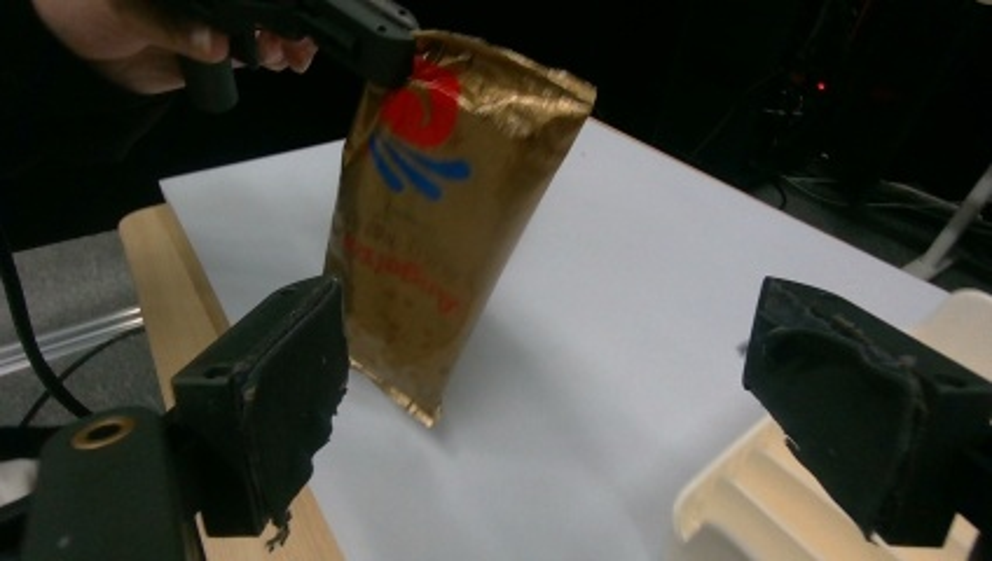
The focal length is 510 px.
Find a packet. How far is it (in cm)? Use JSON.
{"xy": [459, 139], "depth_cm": 18.2}
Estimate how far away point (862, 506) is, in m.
0.070
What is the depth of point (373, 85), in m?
0.197
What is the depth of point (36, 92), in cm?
24.1
